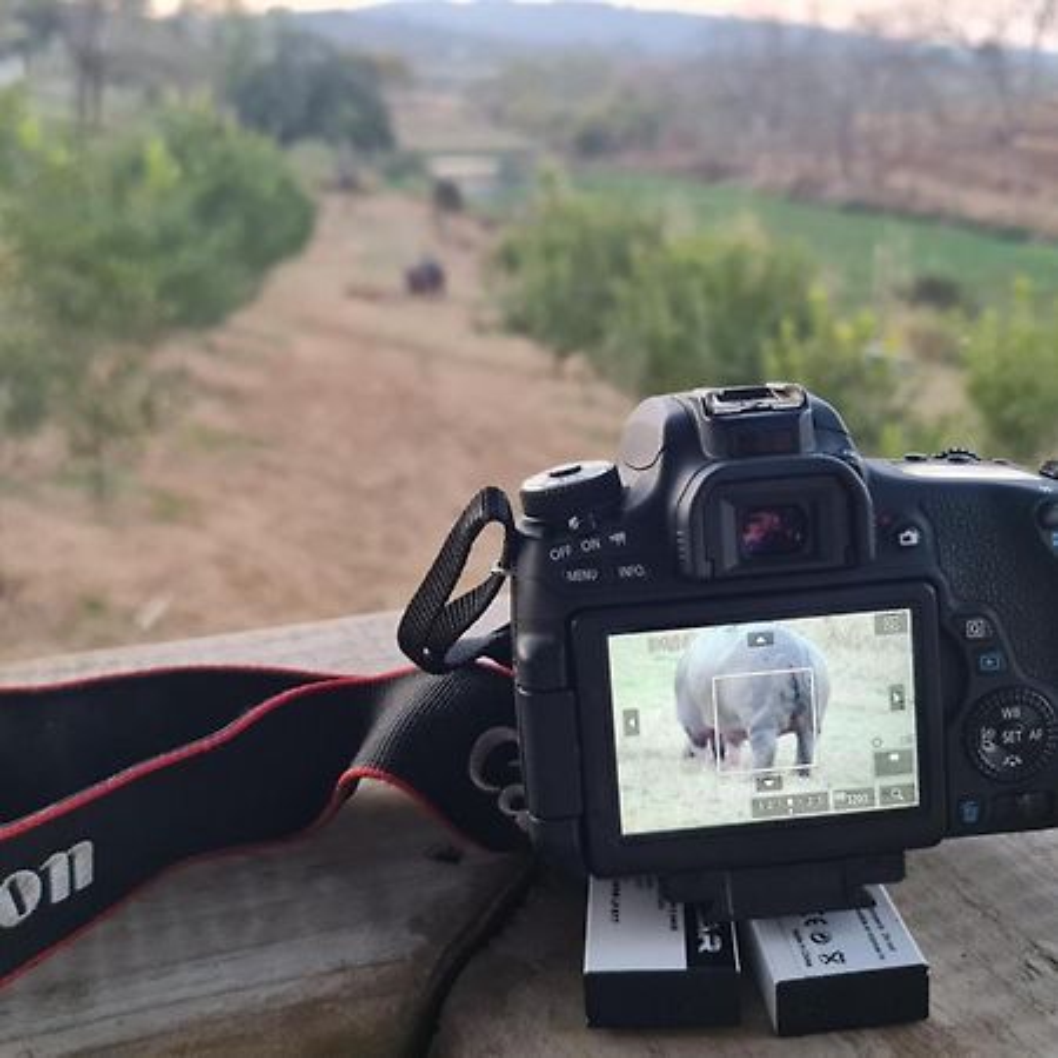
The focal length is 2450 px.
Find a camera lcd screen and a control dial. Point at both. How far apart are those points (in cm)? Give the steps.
Camera lcd screen: at (765, 720), depth ≈ 50.3 cm
Control dial: at (572, 492), depth ≈ 50.1 cm
Gap across the image ≈ 6.1 cm
Depth gap = 50.3 − 50.1 = 0.2 cm
Total distance = √(gap across the image² + depth gap²) = √(6.1² + 0.2²) = 6.1 cm
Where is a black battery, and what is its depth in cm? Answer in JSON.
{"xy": [838, 969], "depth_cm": 49.1}
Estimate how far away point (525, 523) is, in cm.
50.5
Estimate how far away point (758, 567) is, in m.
0.498
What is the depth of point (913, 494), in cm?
51.2
